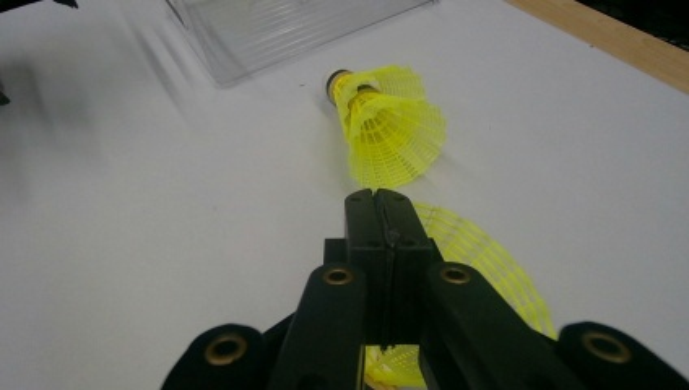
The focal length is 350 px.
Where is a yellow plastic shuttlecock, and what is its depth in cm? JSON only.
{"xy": [394, 124], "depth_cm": 24.9}
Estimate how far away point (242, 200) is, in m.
0.236
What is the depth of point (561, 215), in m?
0.223
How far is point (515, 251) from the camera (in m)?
0.210
